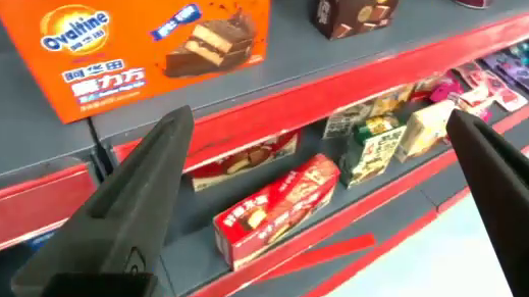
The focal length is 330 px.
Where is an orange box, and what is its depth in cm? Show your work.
Pixel: (126, 27)
Opposite edges: (12, 40), (268, 23)
Size in the image = √((268 - 12)² + (40 - 23)²) = 257 px
True size ≈ 17.0 cm
Depth = focal length · true size / size in the image = 330 · 17.0 / 257 = 21.8 cm
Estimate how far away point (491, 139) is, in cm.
10.3
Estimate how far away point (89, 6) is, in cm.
19.8
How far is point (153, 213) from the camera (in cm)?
8.7
